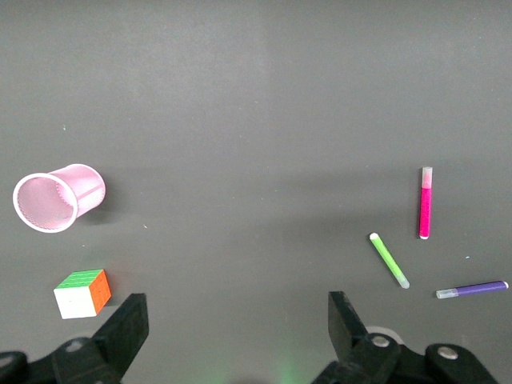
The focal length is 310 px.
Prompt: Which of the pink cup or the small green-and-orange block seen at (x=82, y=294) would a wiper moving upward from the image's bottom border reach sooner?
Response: the small green-and-orange block

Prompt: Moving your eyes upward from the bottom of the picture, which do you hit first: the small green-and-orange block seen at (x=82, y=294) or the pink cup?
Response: the small green-and-orange block

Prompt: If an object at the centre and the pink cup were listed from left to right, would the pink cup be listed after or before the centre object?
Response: before

